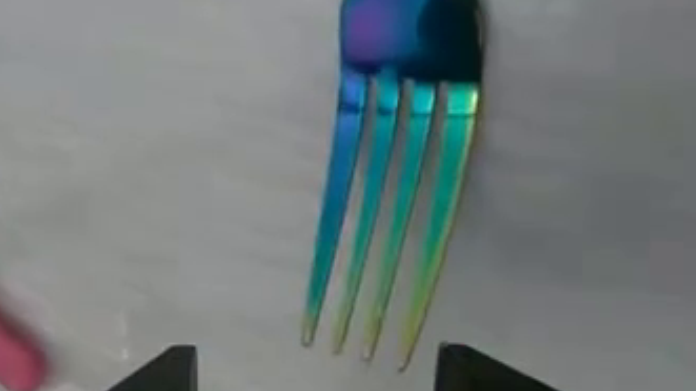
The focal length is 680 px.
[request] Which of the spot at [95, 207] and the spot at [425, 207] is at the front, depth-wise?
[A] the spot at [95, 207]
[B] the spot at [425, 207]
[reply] B
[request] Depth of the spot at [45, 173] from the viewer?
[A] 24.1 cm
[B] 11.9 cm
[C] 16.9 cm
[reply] C
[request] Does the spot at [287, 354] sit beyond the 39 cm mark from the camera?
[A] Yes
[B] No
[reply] B
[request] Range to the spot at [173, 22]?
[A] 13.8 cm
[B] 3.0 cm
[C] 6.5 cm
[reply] A
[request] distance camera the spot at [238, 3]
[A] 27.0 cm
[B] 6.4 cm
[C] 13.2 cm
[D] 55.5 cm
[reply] C
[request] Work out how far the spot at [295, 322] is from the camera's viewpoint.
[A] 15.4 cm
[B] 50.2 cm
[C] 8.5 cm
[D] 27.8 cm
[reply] A
